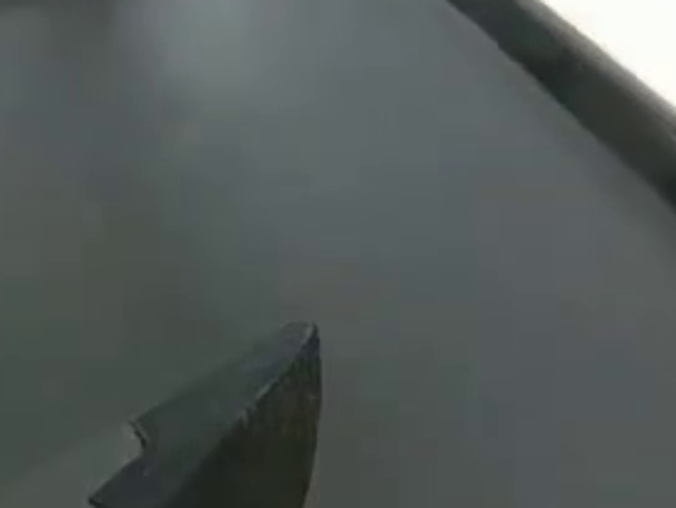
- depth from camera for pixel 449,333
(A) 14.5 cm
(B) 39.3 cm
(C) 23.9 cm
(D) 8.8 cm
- (C) 23.9 cm
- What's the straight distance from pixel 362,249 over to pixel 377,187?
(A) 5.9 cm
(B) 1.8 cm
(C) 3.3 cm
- (C) 3.3 cm
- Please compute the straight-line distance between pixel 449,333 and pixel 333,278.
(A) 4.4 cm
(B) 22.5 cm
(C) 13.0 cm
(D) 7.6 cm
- (A) 4.4 cm
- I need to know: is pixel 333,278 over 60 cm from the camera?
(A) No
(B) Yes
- (A) No
